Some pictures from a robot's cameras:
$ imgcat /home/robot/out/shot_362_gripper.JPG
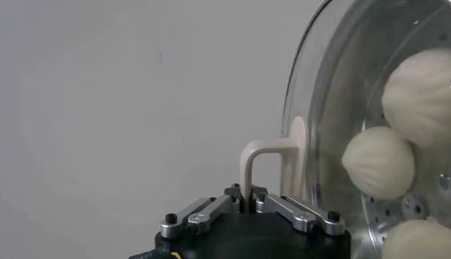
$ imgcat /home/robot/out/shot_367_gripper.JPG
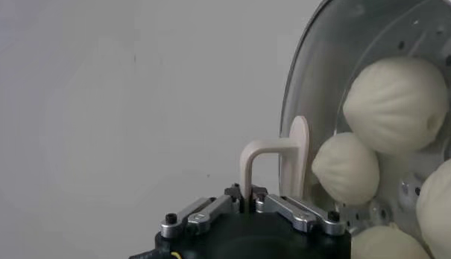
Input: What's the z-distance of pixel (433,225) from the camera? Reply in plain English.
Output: The camera is separated from pixel (433,225) by 11.9 cm.
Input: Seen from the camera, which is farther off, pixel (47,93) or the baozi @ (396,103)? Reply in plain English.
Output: Between pixel (47,93) and the baozi @ (396,103), the more distant from the lens is pixel (47,93).
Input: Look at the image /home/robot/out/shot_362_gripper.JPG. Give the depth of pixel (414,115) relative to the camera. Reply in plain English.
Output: The distance from the camera to pixel (414,115) is 17.7 cm.
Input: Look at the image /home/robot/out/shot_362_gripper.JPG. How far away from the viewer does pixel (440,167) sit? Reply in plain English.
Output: The depth at pixel (440,167) is 19.9 cm.
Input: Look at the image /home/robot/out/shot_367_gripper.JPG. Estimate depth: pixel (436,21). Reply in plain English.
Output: In camera coordinates, pixel (436,21) has a depth of 16.8 cm.
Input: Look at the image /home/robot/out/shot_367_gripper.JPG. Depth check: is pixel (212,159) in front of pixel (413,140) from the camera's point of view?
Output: No
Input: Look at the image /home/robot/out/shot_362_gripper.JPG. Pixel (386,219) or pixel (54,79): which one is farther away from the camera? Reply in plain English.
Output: Of pixel (386,219) and pixel (54,79), the one farther from the camera is pixel (54,79).
